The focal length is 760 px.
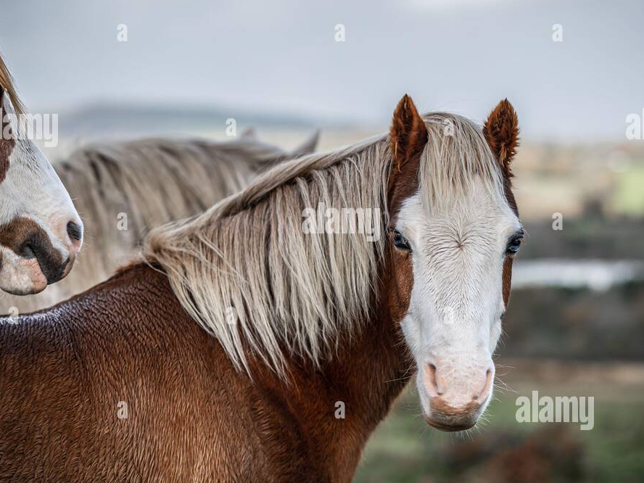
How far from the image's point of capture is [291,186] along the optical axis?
12.3ft

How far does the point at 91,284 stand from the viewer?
5510 millimetres

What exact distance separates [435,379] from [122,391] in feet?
4.29

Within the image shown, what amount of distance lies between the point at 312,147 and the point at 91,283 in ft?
6.54

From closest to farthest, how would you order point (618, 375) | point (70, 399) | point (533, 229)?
point (70, 399)
point (618, 375)
point (533, 229)

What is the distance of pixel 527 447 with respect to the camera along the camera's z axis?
55.4 ft

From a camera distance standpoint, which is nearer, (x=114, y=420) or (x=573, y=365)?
(x=114, y=420)

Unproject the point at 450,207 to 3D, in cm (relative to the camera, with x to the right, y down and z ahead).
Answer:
(55, -15, 325)

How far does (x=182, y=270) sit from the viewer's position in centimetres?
364

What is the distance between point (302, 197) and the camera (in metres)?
3.66

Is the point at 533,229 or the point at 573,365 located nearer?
the point at 573,365

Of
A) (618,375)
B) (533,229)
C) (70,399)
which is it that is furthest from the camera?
(533,229)

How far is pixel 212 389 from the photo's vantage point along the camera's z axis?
134 inches

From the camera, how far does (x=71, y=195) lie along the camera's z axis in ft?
18.2

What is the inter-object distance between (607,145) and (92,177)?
2865 cm

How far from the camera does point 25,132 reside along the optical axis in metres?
3.55

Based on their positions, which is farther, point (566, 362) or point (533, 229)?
point (533, 229)

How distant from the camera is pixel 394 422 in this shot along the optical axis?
18.6m

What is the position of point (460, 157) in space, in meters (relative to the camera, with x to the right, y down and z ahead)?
(0.61, -0.37, 3.36)

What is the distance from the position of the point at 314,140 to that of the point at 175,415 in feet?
11.3

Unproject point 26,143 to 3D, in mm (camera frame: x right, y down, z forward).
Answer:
(-1331, -439, 3485)

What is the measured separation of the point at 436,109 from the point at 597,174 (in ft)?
89.1

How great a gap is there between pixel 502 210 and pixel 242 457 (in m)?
1.56
